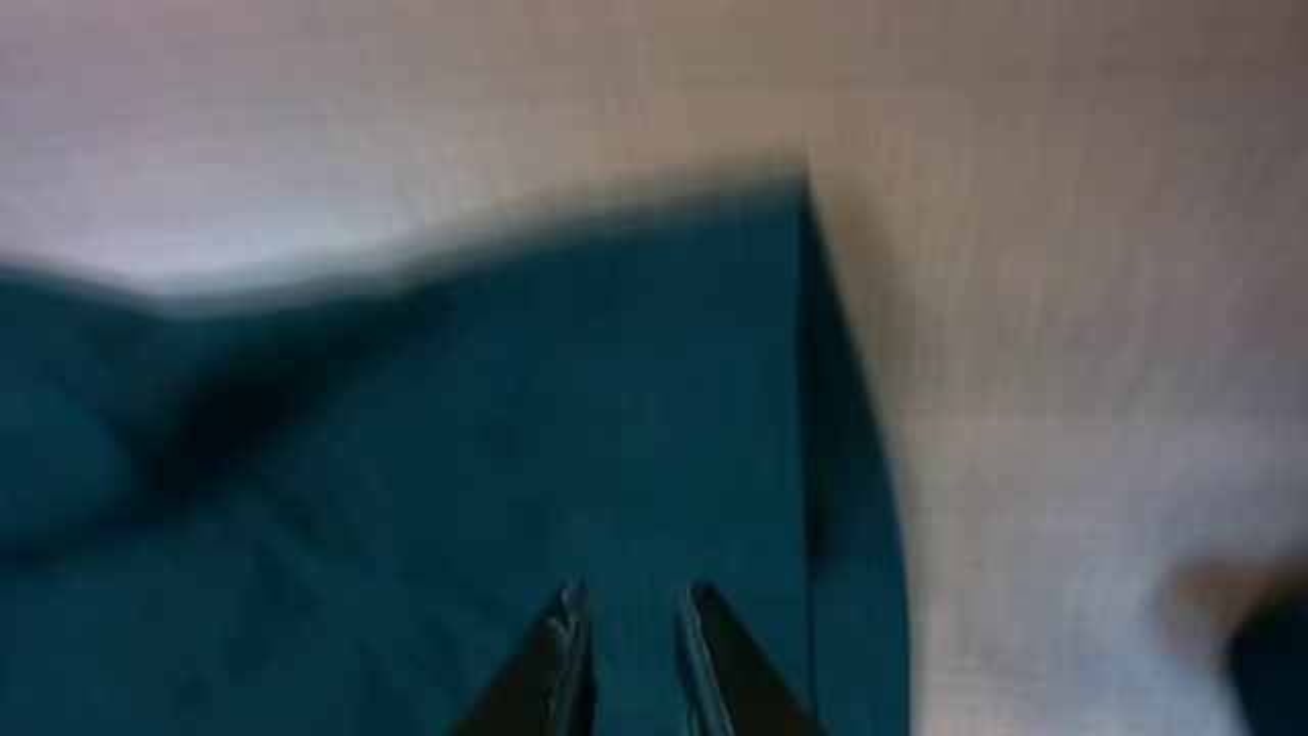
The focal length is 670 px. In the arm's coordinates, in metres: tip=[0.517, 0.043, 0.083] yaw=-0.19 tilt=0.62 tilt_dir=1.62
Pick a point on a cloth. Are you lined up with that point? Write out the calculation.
Cloth: pixel (315, 483)
Going straight down, the gripper lands at: (704, 546)
Gap right in the image ≈ -0.124 m
Gap up in the image ≈ 0.017 m
Image right, in the arm's axes = (cos(yaw), sin(yaw)) = (cos(-0.19), sin(-0.19)) = (0.982, -0.189)
Image up, in the arm's axes = (-sin(yaw), cos(yaw)) = (0.189, 0.982)
Move = gap right · image right + gap up · image up = -0.124 · (0.982, -0.189) + 0.017 · (0.189, 0.982) = (-0.119, 0.040) m
Goal = tip + move = (0.517, 0.043) + (-0.119, 0.040) = (0.398, 0.083) m
Distance to move = √((-0.119)² + 0.040²) = 0.126 m
Lined up (within 0.02 m)? 0.126 ≥ 0.02, so no
